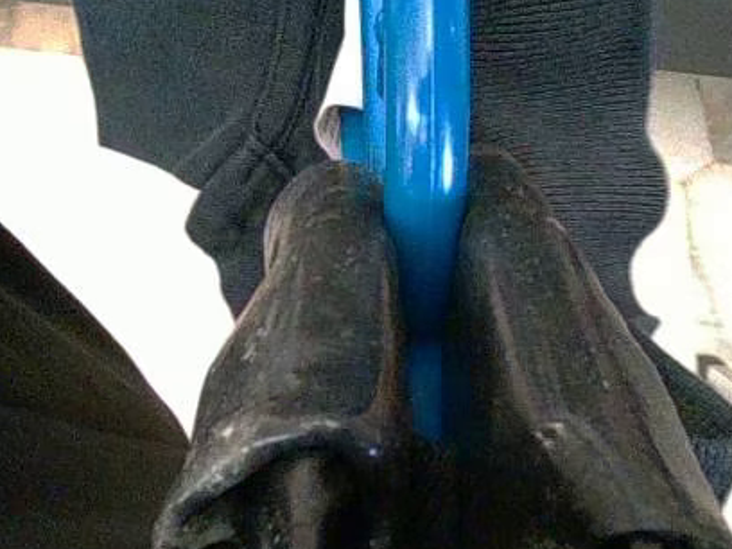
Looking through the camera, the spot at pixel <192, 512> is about 6.4 cm away.
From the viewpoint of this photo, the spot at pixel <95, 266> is 92.6 cm away.
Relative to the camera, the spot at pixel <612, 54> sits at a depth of 12.1 cm.
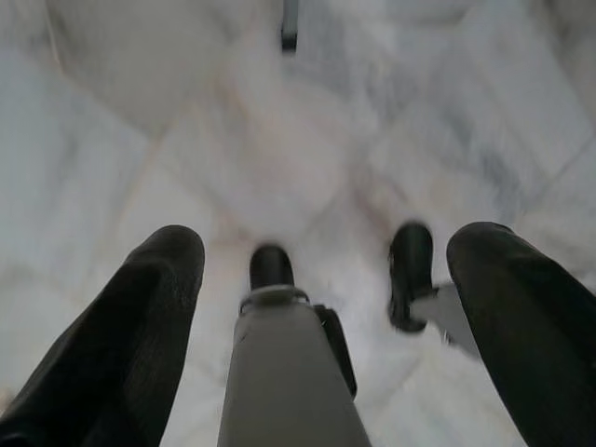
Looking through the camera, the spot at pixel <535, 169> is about 63.3 cm away.
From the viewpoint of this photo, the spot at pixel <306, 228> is 62.3 cm away.
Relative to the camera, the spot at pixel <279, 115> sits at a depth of 58.9 cm.
